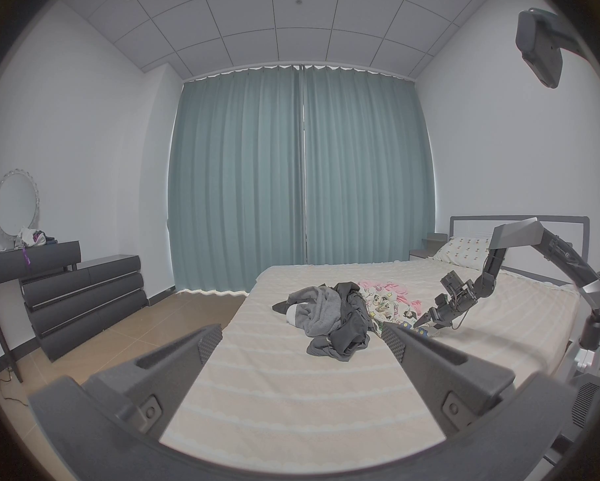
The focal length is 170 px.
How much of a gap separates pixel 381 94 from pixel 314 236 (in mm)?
2071

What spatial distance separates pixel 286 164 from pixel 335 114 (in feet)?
2.791

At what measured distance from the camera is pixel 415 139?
1.715m

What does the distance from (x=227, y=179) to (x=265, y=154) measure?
49.5cm

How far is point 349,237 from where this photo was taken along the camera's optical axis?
1791mm

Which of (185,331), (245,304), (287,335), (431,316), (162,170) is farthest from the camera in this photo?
(162,170)

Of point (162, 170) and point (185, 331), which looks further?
point (162, 170)

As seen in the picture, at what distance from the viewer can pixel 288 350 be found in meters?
0.451

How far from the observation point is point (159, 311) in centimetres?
137.4

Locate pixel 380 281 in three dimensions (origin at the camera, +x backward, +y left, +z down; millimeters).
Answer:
(-1006, -512, 258)

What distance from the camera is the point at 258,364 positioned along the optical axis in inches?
15.18

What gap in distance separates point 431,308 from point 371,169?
1.703 m

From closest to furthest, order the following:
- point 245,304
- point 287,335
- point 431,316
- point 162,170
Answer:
point 431,316 < point 287,335 < point 245,304 < point 162,170

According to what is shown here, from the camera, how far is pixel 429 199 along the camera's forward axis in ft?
5.886

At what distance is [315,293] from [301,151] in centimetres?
157.8

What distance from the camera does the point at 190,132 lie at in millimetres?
1664

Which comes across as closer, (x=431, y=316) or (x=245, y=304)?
(x=431, y=316)

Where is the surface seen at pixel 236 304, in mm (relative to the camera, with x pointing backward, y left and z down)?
(-1634, 657, 659)

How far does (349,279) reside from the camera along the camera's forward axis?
108.2cm

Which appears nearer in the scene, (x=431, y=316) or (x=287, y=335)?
(x=431, y=316)

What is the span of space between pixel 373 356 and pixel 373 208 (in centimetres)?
164.4

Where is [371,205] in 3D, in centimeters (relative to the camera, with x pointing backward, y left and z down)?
(-176.7, -77.9, -38.1)

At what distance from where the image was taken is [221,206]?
69.14 inches
